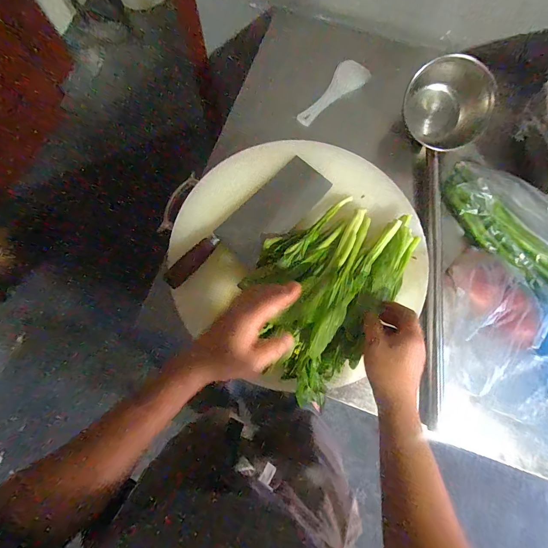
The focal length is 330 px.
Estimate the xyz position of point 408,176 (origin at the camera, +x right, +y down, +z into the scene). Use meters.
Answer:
(0.275, -0.202, 0.655)

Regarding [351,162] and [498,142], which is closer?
[351,162]

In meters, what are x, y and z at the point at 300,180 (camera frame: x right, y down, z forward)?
(0.047, -0.167, 0.559)

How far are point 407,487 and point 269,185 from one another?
0.449 metres

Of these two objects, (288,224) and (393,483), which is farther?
(288,224)

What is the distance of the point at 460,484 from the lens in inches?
55.00

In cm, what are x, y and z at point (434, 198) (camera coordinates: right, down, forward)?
(29.3, -14.1, 58.9)

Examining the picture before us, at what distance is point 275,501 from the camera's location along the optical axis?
45.8cm

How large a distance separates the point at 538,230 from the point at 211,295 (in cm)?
55.3

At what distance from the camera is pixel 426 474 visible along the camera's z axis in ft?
1.164

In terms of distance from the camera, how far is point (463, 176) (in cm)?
59.1

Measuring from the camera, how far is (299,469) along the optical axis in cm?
53.4

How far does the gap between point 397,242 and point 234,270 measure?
0.261 meters

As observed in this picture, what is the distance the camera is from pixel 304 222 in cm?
54.0

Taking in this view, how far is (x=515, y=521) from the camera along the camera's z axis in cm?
129.4

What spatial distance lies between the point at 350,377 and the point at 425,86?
0.552m

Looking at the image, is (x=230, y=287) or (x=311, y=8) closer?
(x=230, y=287)

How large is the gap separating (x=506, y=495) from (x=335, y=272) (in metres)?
1.431

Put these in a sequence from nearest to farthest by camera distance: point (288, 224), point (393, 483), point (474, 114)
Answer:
point (393, 483) < point (288, 224) < point (474, 114)

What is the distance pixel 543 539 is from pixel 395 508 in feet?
4.700

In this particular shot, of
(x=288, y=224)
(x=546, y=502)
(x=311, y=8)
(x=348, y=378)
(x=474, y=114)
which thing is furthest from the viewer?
(x=546, y=502)

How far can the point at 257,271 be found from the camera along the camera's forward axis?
0.487m

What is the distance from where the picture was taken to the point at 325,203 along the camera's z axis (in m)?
0.548
